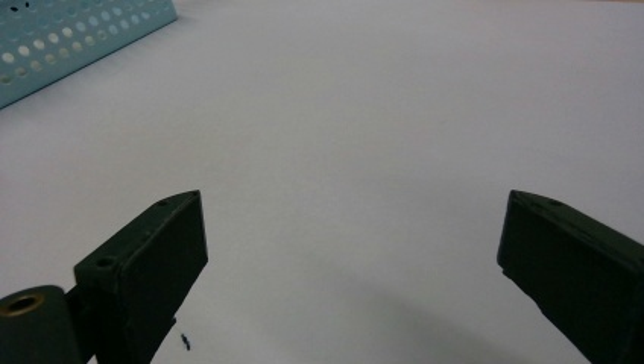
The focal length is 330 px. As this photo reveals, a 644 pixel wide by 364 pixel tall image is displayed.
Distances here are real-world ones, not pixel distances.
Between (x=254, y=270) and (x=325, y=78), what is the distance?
17.8 cm

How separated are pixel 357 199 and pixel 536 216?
0.107m

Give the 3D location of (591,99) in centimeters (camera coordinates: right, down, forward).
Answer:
(17.2, -5.2, 20.9)

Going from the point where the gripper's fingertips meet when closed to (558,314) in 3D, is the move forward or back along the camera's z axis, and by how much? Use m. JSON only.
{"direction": "back", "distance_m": 0.037}

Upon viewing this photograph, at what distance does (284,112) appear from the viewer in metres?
0.250

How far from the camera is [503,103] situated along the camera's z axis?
0.717 ft

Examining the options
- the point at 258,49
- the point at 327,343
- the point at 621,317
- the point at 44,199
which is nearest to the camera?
the point at 621,317

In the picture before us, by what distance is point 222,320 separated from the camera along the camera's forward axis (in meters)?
0.145

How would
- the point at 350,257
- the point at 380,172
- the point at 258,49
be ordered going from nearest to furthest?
the point at 350,257
the point at 380,172
the point at 258,49

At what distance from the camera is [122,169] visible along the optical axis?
0.762ft

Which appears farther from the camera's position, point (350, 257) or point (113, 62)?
point (113, 62)

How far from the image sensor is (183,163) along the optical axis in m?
0.227

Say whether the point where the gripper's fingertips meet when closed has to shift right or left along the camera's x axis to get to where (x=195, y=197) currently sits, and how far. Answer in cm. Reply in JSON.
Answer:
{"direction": "left", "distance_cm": 4.2}

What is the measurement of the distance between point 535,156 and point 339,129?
0.117 meters

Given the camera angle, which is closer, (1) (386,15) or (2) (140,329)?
(2) (140,329)

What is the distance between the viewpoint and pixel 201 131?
25.0 cm

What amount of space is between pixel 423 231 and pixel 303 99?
14.7 cm

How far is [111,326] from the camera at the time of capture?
6.0 cm

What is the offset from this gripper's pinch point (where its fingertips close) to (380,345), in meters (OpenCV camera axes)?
(0.014, 0.058, 0.016)

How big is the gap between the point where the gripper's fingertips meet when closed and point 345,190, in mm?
75

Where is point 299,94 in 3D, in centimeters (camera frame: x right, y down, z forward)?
(-1.7, -7.0, 26.4)

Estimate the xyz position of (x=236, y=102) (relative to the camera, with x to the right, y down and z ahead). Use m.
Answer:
(-0.070, -0.065, 0.271)

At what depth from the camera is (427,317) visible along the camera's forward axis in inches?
5.24

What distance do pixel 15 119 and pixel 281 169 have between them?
0.290 meters

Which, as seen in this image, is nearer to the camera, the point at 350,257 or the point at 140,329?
the point at 140,329

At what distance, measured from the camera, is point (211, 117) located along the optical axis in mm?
261

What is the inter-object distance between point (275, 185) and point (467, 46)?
0.677 feet
